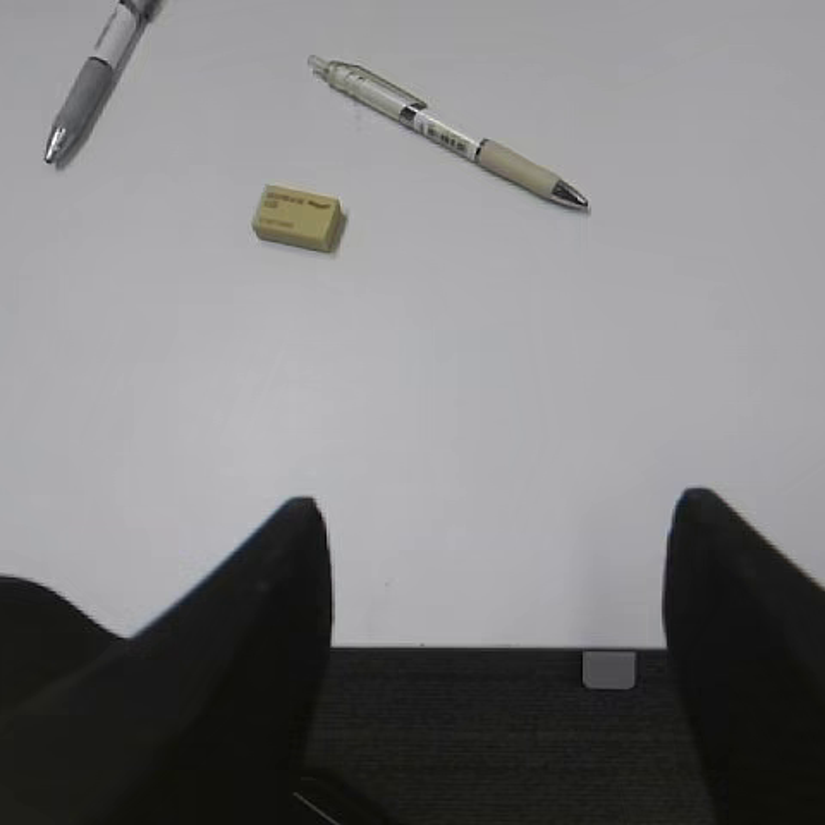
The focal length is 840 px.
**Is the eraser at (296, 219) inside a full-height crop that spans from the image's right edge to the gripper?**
no

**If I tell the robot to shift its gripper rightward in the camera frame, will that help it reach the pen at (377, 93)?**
no

